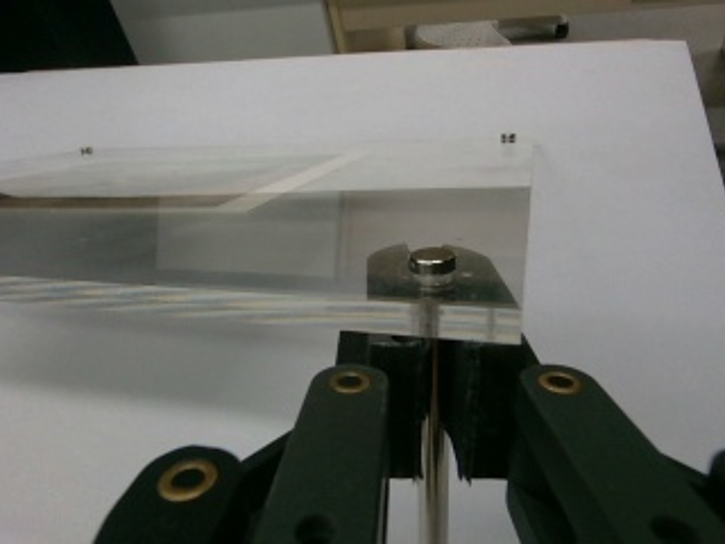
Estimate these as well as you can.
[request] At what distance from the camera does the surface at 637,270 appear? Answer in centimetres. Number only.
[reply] 20.1
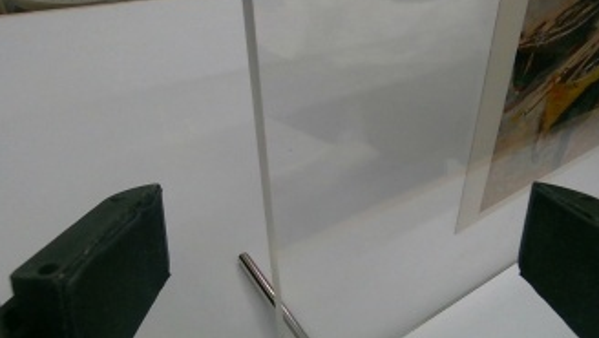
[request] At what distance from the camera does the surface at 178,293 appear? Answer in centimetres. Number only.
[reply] 17.8
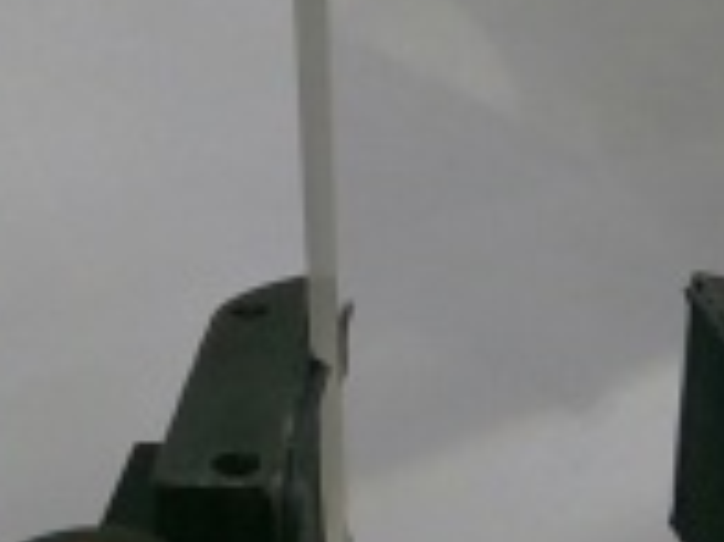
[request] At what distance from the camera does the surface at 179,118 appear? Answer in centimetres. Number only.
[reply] 21.8
